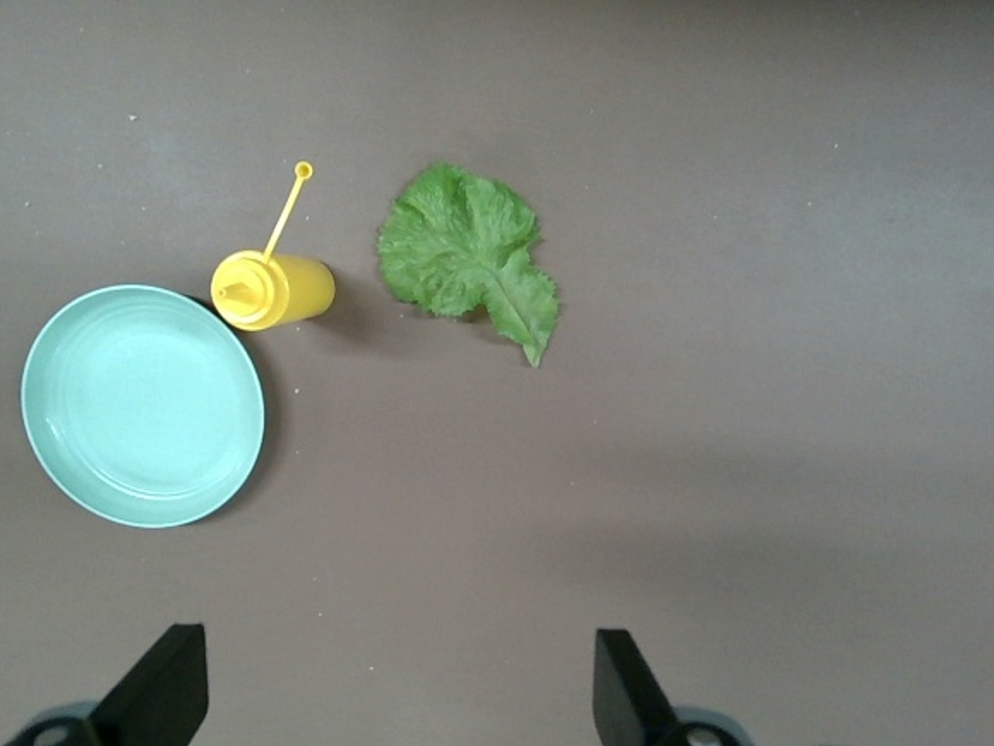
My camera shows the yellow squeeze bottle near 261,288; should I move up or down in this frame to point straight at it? up
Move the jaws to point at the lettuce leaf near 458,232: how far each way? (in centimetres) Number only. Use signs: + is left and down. (-2.1, -15.0)
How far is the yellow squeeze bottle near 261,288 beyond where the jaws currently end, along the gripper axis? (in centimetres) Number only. 23.5
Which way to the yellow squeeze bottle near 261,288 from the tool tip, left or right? left
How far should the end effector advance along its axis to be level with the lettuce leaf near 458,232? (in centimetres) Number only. 36.9
